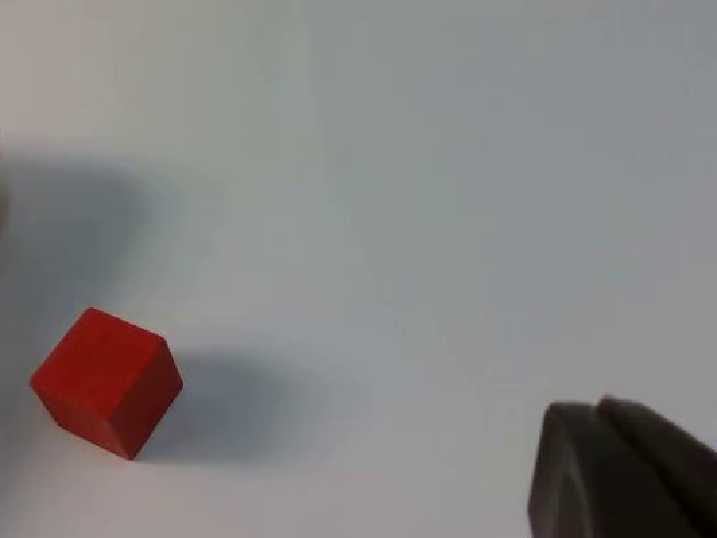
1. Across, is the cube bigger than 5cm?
Yes
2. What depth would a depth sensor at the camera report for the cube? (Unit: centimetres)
Somewhere near 39.3cm.
